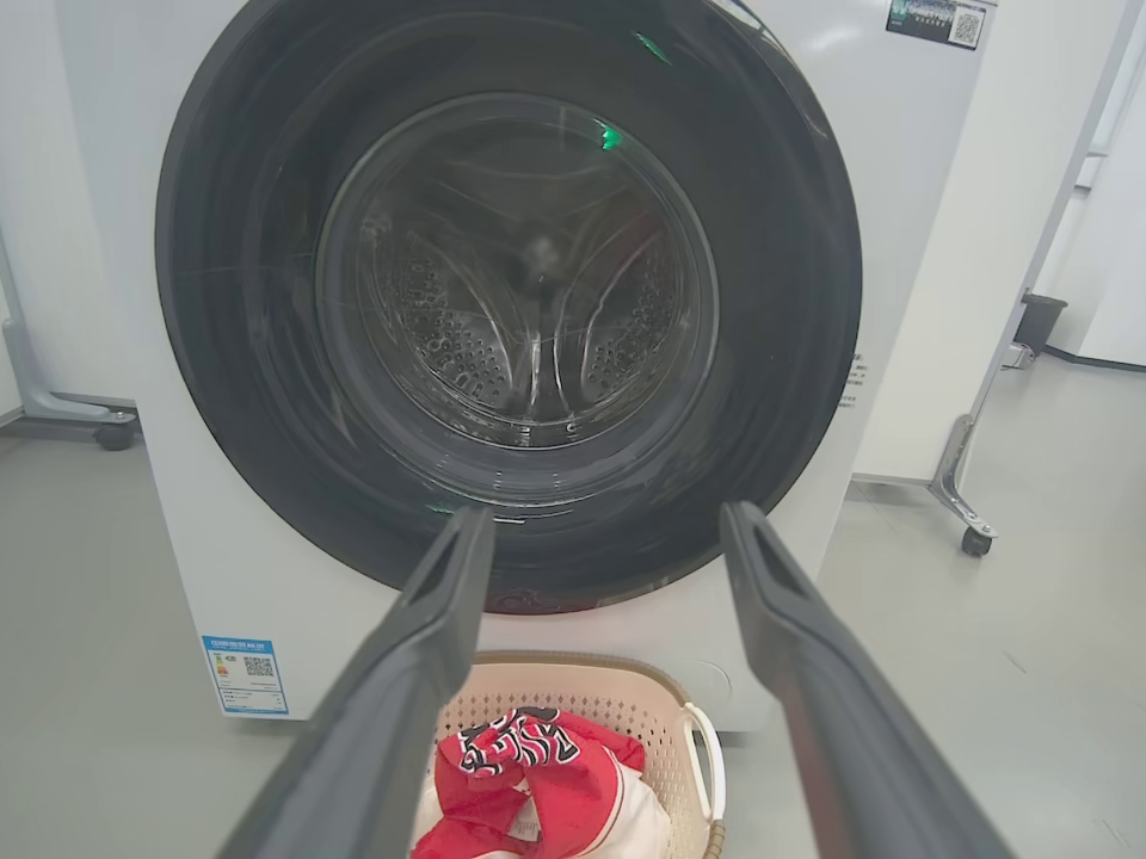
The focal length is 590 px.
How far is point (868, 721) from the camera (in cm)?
6.8
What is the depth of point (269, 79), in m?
0.341
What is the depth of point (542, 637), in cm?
54.6
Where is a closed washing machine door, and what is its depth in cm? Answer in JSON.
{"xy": [225, 298], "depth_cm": 38.2}
